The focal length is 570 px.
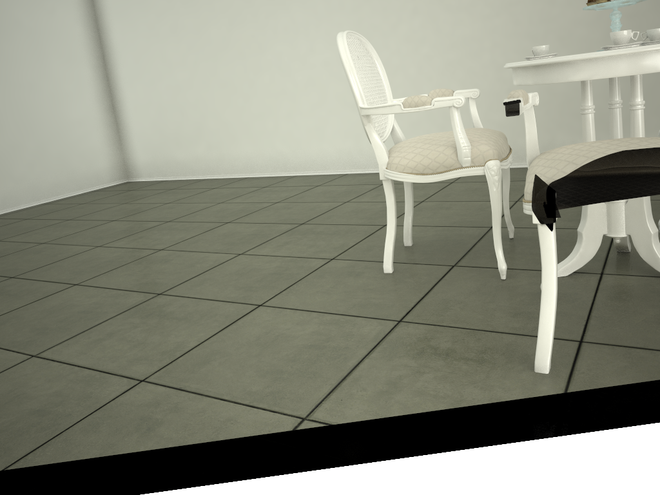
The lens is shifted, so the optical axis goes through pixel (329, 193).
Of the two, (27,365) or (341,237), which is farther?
(341,237)

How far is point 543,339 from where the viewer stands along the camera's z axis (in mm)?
1528

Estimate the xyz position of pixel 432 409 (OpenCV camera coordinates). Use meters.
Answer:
(0.26, 0.55, 1.44)

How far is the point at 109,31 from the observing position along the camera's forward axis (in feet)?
21.7

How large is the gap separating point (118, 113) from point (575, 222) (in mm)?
5592

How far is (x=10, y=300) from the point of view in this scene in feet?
9.24

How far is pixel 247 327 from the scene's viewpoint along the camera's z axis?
2109 mm

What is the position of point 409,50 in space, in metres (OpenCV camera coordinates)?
(0.68, -1.22, 4.84)

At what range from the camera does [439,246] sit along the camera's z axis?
9.11 feet

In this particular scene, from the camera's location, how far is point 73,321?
94.7 inches

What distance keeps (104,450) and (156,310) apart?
3.23 ft

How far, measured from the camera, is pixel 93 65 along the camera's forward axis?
6645 millimetres

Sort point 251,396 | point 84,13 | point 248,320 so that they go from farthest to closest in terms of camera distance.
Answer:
point 84,13 > point 248,320 > point 251,396

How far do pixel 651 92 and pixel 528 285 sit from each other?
2.62 m

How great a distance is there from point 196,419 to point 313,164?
13.7 ft

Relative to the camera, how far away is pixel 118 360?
1.97 m

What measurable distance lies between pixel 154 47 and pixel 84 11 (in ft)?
3.37

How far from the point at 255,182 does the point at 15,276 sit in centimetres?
262

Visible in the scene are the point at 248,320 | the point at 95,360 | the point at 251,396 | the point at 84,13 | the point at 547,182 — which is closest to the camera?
the point at 547,182

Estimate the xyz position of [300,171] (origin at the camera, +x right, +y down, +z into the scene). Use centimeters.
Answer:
(-29, -22, 569)

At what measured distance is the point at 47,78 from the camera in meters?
6.16

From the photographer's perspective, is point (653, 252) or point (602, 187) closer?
point (602, 187)
